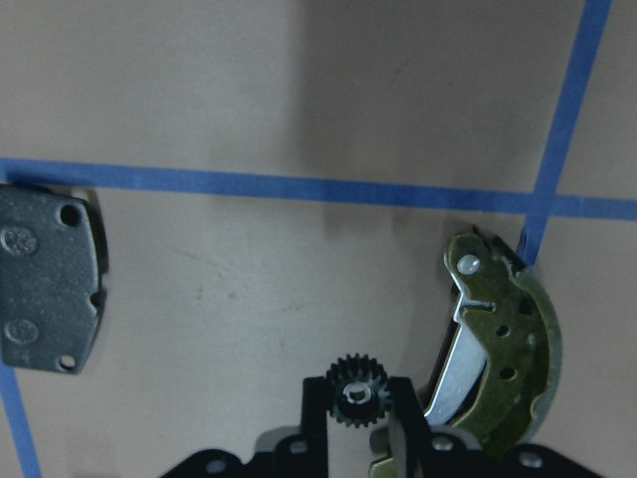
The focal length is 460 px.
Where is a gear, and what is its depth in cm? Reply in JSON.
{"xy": [361, 398], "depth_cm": 14.8}
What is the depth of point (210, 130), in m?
0.18
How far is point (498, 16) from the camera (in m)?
0.17
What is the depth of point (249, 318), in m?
0.22
